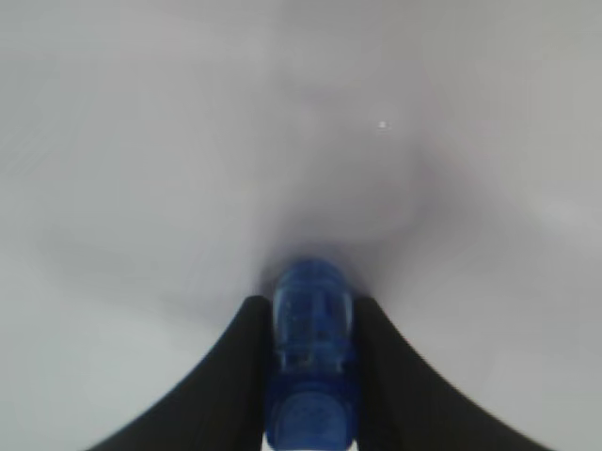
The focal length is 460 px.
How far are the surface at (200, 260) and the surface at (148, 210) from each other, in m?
0.018 m

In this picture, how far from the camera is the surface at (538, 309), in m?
0.114 m

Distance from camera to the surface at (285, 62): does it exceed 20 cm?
no

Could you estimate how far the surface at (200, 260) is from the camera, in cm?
11.9 cm

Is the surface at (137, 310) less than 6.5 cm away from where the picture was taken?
no

